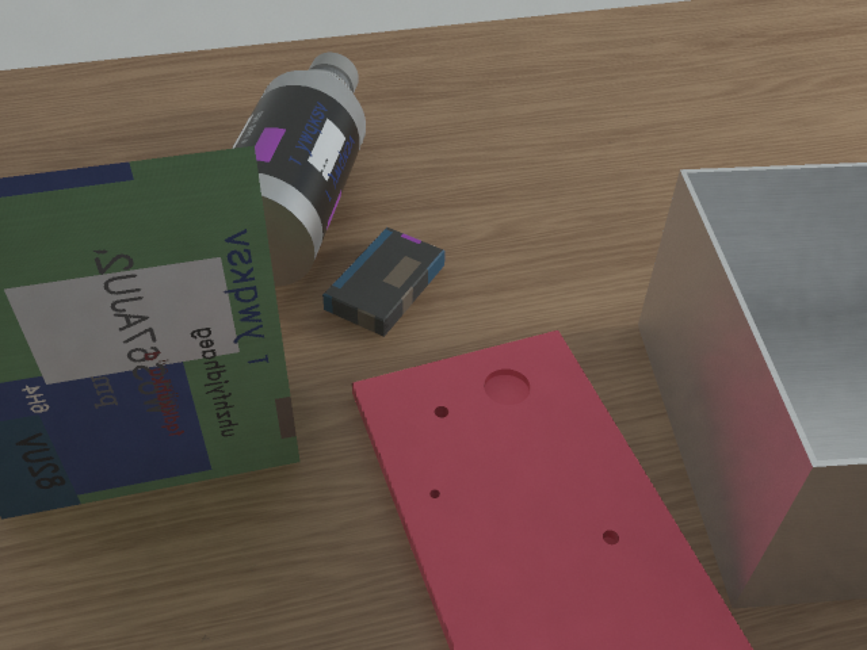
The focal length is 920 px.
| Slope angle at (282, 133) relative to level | 5° |
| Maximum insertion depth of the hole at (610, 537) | 0.6 centimeters |
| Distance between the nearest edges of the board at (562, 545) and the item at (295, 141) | 7.0 centimeters |
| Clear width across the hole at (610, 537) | 0.7 centimeters |
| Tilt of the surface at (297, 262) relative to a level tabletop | 90° |
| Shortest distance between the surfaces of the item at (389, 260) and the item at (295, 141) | 1.3 centimeters |
